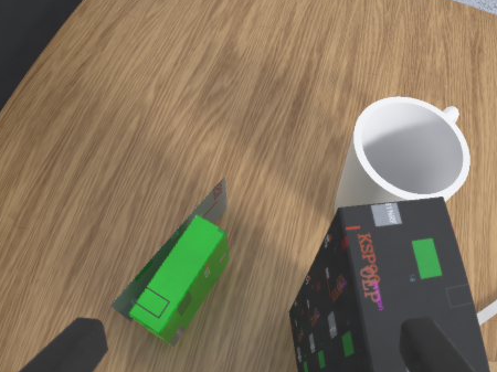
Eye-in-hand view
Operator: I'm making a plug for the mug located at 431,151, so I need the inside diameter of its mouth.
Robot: 0.064 m
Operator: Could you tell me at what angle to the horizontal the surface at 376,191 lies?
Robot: 88 degrees
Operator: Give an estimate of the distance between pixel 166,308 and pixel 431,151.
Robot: 0.195 m
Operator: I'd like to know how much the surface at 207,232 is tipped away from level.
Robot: 0 degrees
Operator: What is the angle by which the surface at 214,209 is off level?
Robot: 90 degrees
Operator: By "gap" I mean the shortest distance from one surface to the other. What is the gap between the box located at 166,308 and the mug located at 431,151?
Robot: 0.080 m
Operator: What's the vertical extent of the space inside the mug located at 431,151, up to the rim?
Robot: 0.088 m
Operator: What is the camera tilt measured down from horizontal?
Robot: 62 degrees
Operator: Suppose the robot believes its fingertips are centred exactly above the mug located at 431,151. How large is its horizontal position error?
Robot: 0.156 m
